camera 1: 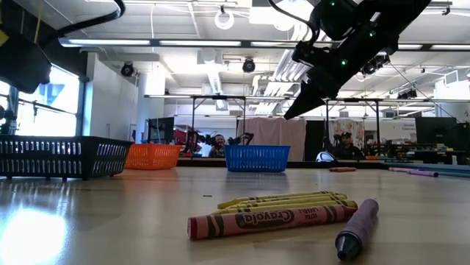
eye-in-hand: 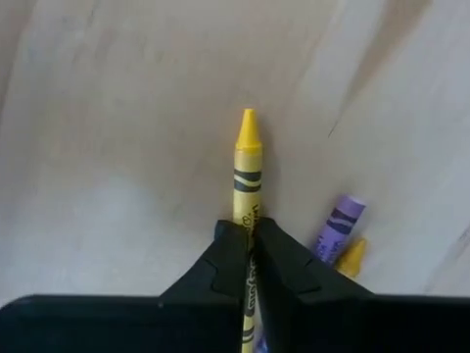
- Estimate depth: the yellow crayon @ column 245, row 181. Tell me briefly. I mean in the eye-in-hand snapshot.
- Close to 9.2 centimeters.
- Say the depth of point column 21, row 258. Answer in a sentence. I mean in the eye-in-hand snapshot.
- I'd estimate 9.2 centimeters.
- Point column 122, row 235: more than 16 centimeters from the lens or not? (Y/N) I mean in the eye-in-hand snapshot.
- N
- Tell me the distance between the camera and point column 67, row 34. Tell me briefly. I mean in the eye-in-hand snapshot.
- Maybe 7.5 centimeters.
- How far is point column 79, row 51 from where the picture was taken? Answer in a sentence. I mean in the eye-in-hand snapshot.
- Its depth is about 7.7 centimeters.
